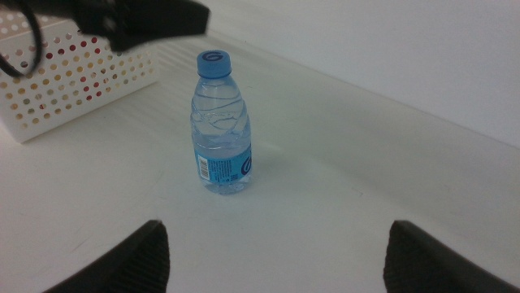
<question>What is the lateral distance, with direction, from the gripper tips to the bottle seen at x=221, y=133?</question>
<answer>That's 1.9 inches to the left.</answer>
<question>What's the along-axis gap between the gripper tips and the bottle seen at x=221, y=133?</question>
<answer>Estimated 10.2 inches.</answer>
